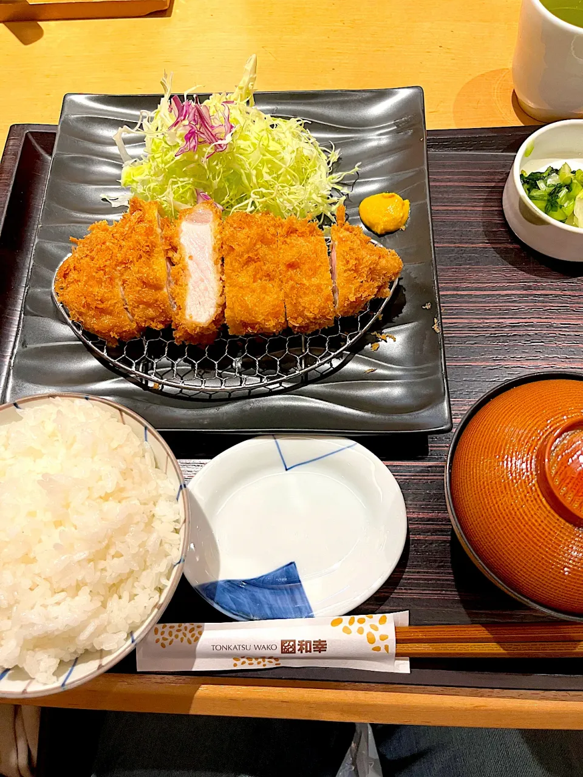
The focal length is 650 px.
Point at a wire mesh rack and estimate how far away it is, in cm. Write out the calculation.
Pixel: (232, 358)
Endpoints: (105, 365), (369, 330)
Size in the image = sqrt((369 - 105)**2 + (365 - 330)**2) = 266 px
Physical size ~ 14.8 cm
Depth = focal length * physical size / size in the image = 650 * 14.8 / 266 = 36.2 cm
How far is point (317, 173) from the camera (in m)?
0.402
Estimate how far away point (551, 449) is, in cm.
25.3
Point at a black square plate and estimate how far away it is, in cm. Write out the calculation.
Pixel: (307, 407)
Endpoints: (33, 255), (438, 295)
Size in the image = sqrt((438 - 33)**2 + (295 - 255)**2) = 407 px
Physical size ~ 23.2 cm
Depth = focal length * physical size / size in the image = 650 * 23.2 / 407 = 37.1 cm
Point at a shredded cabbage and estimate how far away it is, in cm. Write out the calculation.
Pixel: (231, 158)
Endpoints: (114, 136), (354, 172)
Size in the image = sqrt((354 - 114)**2 + (172 - 136)**2) = 243 px
Physical size ~ 14.8 cm
Depth = focal length * physical size / size in the image = 650 * 14.8 / 243 = 39.6 cm
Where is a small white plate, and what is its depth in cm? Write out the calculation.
Pixel: (293, 527)
Endpoints: (189, 546), (403, 507)
Size in the image = sqrt((403 - 189)**2 + (546 - 507)**2) = 218 px
Physical size ~ 10.3 cm
Depth = focal length * physical size / size in the image = 650 * 10.3 / 218 = 30.7 cm
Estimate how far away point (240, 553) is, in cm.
30.5
